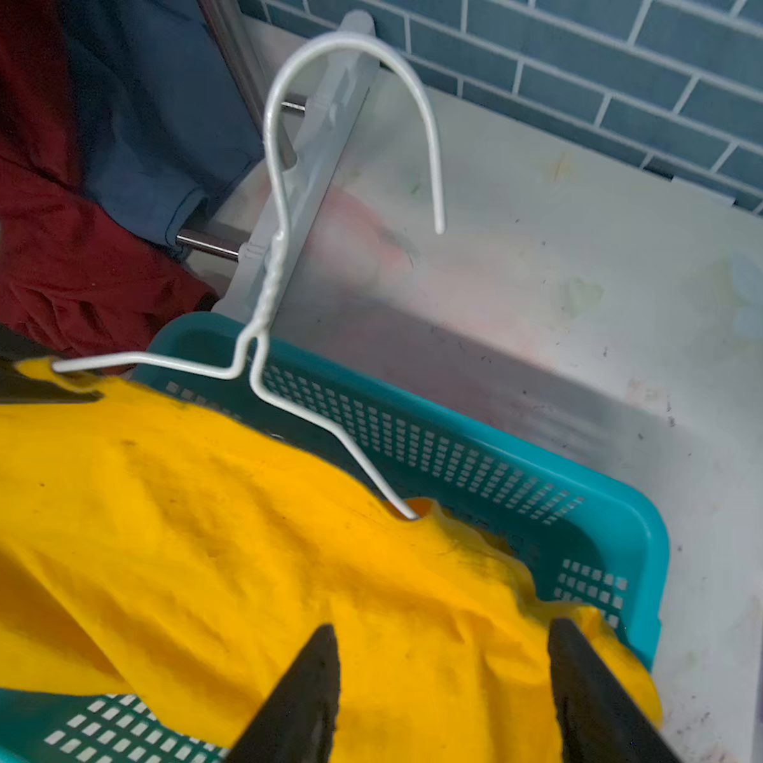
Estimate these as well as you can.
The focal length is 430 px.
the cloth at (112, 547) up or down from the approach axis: Down.
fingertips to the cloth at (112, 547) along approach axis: 3.7 in.
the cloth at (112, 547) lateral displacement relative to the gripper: 6.3 in to the left.
